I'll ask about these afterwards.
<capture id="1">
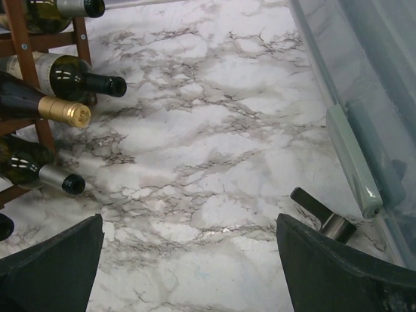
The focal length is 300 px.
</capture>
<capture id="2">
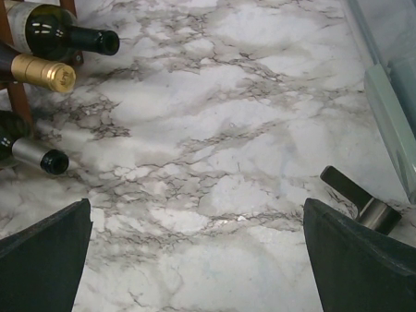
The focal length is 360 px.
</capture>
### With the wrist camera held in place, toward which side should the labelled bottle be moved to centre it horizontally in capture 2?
right

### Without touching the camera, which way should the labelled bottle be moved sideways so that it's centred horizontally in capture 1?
right

